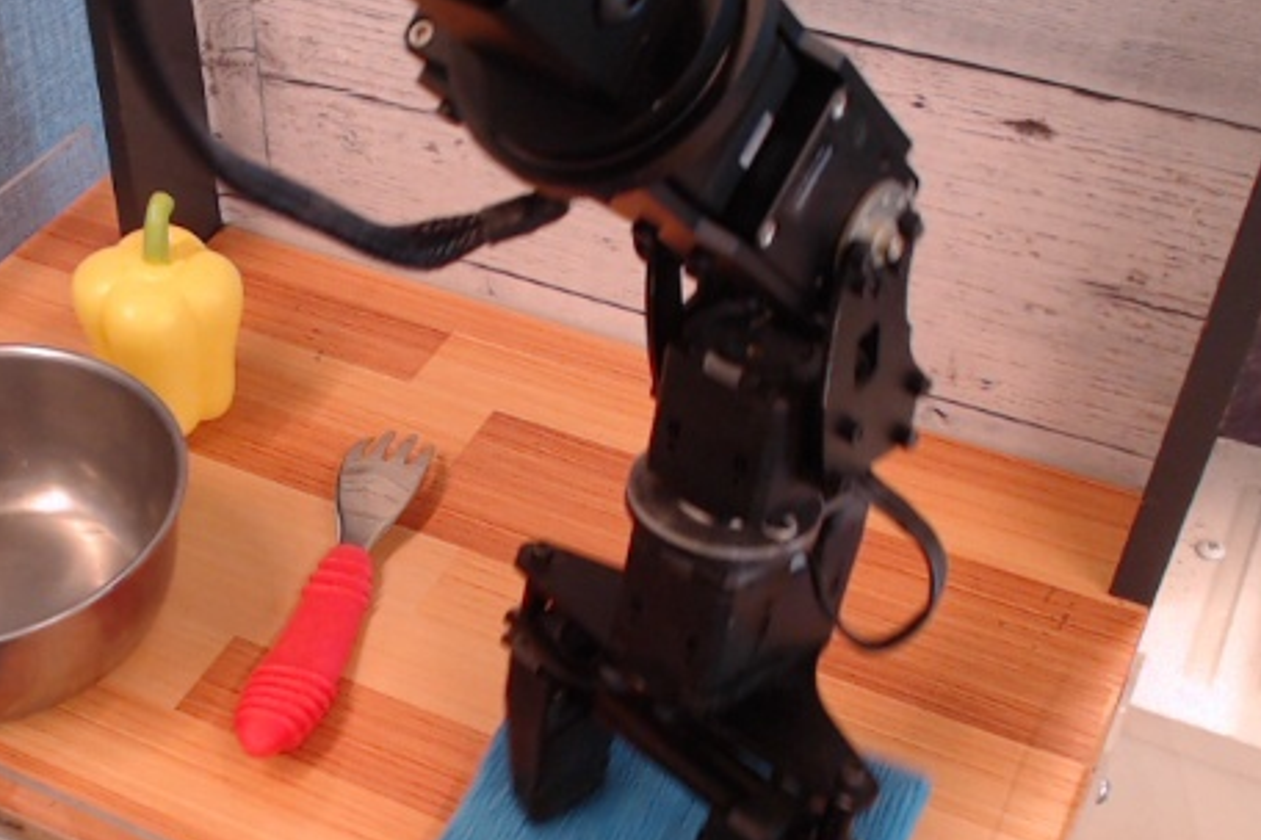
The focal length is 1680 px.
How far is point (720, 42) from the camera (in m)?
0.223
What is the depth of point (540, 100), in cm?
23.5
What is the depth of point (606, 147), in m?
0.233
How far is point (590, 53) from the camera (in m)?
0.216
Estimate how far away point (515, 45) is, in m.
0.217
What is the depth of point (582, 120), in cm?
23.1
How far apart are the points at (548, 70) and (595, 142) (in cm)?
1.4
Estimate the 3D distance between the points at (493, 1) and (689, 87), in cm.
3.4
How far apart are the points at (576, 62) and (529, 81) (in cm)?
2.3
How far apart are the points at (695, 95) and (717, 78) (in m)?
0.004
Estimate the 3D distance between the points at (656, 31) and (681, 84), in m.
0.008
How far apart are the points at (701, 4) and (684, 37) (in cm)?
0.5
